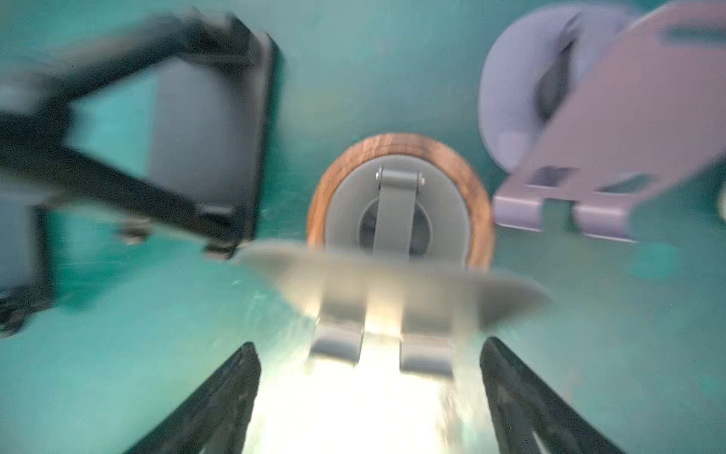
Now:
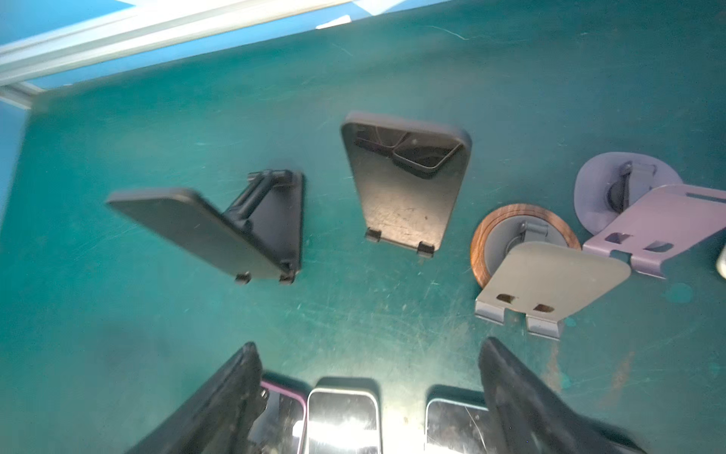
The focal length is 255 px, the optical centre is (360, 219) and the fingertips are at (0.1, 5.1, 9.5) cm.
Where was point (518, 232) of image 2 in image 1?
[375, 189]
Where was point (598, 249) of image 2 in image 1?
[520, 201]
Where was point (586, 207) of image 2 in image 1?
[500, 123]
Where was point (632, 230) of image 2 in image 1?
[575, 157]
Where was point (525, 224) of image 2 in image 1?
[379, 174]
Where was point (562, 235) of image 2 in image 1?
[454, 185]
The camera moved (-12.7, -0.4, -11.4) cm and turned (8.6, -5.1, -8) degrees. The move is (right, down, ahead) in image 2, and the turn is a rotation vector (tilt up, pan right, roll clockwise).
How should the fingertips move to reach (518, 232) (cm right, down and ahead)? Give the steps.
In image 1: (375, 189)
Lens distortion: small
Without the rotation = (375, 189) rotated by (-8.6, 5.1, 8) degrees = (399, 231)
Disparity in x = 399 - 518 = -119 px
Pixels from centre = 399 - 360 = 39 px
Depth = (focal length * move right - pixels from centre * move ahead) / disparity = (255 * (-12.7) - 39 * (-11.4)) / (-119) = (-3238.5 - (-444.6)) / (-119) = -2793.9 / (-119) = 23.5 cm
Right of the camera = (x - centre x) * depth / focal length = (518 - 360) * 23.5 / 255 = 14.6 cm
Down from the camera = (y - centre y) * depth / focal length = (232 - 219) * 23.5 / 255 = 1.2 cm
Offset = (right, down, depth) - fingertips = (14.6, 1.2, 23.5) - (0.1, 5.1, 9.5) = (14.5, -3.9, 14.0) cm
Between the fingers? no
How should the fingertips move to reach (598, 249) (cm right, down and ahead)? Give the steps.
In image 1: (520, 201)
Lens distortion: small
Without the rotation = (520, 201) rotated by (-8.6, 5.1, 8) degrees = (553, 265)
Disparity in x = 553 - 598 = -45 px
Pixels from centre = 553 - 360 = 193 px
Depth = (focal length * move right - pixels from centre * move ahead) / disparity = (255 * (-12.7) - 193 * (-11.4)) / (-45) = (-3238.5 - (-2200.2)) / (-45) = -1038.3 / (-45) = 23.1 cm
Right of the camera: about 21.6 cm
Down from the camera: about 2.5 cm
Offset = (right, down, depth) - fingertips = (21.6, 2.5, 23.1) - (0.1, 5.1, 9.5) = (21.5, -2.6, 13.6) cm
Between the fingers? no
